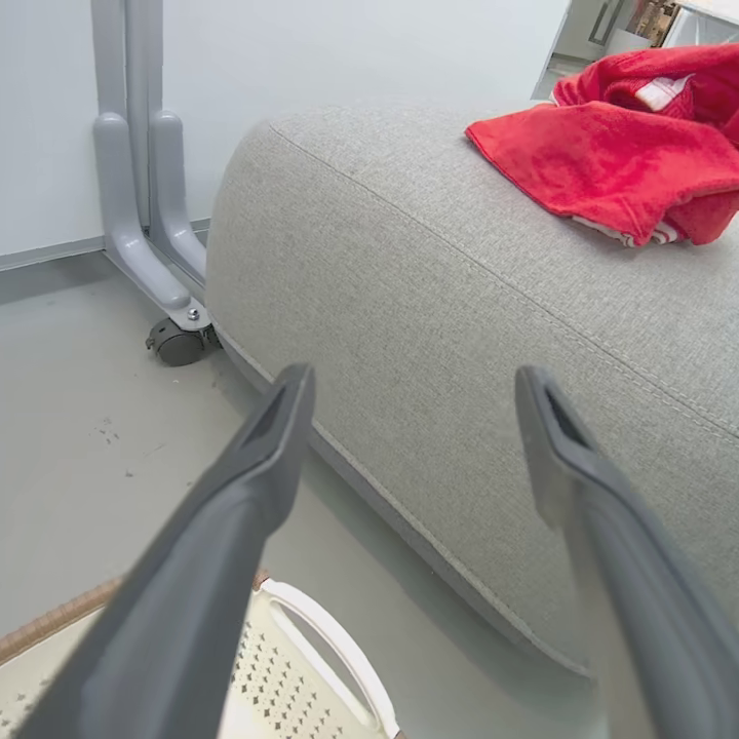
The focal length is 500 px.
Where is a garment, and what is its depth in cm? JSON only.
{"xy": [690, 131], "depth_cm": 34.2}
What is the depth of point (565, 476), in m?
0.078
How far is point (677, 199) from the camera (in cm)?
32.2
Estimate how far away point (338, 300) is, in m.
0.388
